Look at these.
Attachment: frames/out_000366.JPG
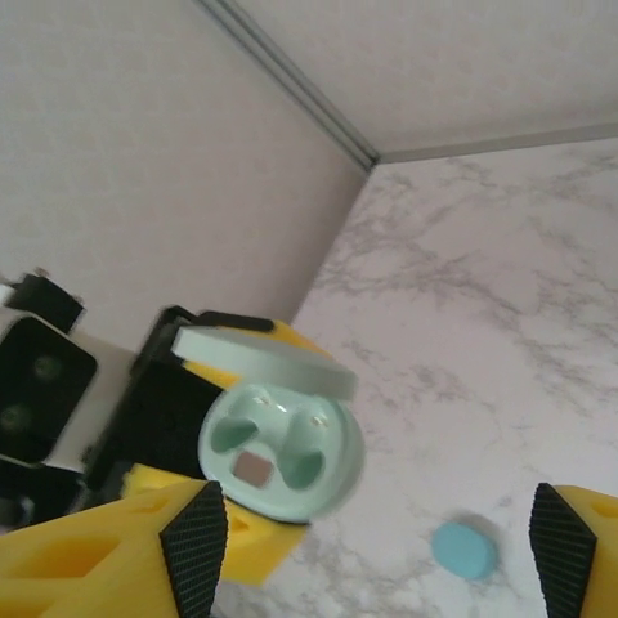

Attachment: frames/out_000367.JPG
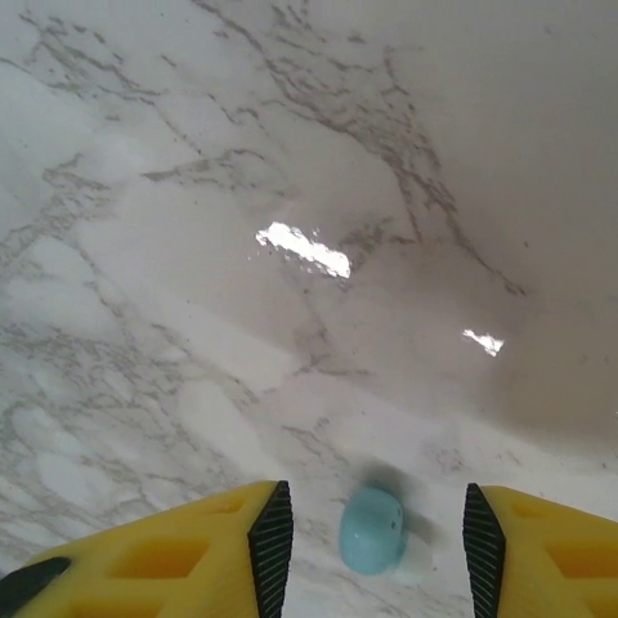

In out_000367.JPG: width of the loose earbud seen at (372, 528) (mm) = 15
